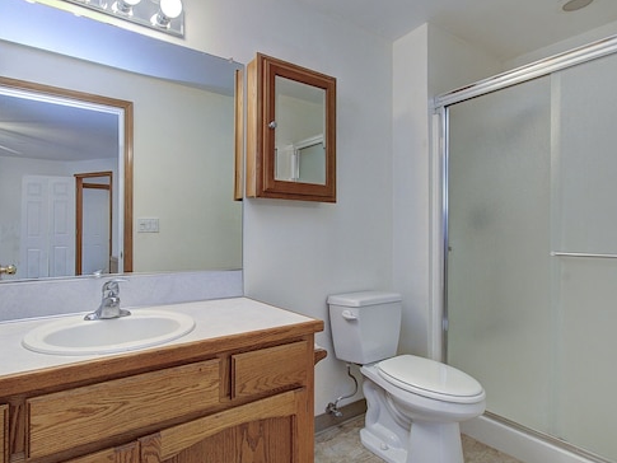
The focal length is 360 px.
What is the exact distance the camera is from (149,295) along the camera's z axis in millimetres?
1393

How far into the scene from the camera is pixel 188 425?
92 cm

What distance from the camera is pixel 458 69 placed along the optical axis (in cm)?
236

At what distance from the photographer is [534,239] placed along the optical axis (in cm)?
200

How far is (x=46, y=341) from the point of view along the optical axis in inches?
38.5

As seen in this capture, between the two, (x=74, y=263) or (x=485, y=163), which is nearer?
(x=74, y=263)

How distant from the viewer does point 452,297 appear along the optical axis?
2.17m

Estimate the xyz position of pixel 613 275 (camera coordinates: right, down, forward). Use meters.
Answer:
(1.45, 0.21, 1.84)

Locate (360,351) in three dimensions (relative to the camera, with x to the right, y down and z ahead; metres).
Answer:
(0.26, 0.61, 1.83)

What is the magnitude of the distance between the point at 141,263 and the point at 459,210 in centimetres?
176

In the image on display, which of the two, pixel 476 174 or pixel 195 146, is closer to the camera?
pixel 195 146

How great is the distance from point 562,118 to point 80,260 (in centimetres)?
227

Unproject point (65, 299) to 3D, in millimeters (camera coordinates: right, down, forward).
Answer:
(-868, 243, 1224)

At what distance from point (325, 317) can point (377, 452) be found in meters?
0.69

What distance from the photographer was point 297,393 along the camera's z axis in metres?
1.14

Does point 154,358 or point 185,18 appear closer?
point 154,358

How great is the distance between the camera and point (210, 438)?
3.19 feet

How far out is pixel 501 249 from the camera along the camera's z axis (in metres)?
2.10

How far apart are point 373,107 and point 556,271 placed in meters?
1.32

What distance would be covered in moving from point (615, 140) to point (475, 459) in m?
1.64

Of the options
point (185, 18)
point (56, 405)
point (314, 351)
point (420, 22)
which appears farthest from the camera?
point (420, 22)

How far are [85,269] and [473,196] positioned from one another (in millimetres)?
2027

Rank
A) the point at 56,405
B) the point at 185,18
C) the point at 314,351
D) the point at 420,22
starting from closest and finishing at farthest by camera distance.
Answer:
the point at 56,405
the point at 314,351
the point at 185,18
the point at 420,22
